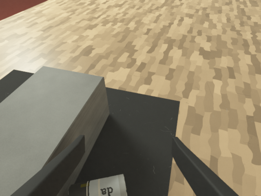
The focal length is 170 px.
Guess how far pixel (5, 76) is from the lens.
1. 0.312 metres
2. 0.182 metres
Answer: 1.
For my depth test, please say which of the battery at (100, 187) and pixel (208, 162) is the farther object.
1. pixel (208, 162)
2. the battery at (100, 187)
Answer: 1.
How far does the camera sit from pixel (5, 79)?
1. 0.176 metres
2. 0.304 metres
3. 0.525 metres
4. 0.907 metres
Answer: 2.
